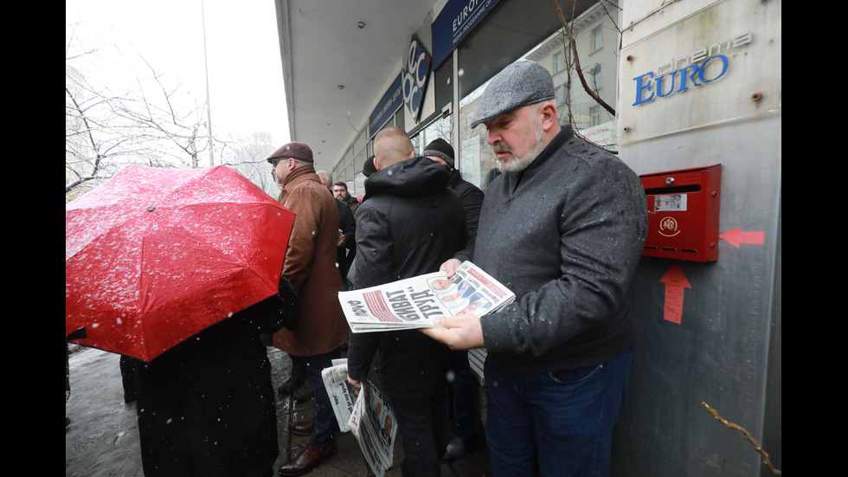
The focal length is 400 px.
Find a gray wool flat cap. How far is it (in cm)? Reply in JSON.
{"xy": [514, 90], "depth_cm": 109.7}
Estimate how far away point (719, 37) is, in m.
1.085
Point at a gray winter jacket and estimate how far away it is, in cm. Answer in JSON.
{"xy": [562, 256], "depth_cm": 102.1}
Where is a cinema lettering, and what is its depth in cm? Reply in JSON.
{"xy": [688, 70], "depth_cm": 116.4}
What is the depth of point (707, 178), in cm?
109.3
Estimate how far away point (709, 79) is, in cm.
111.4
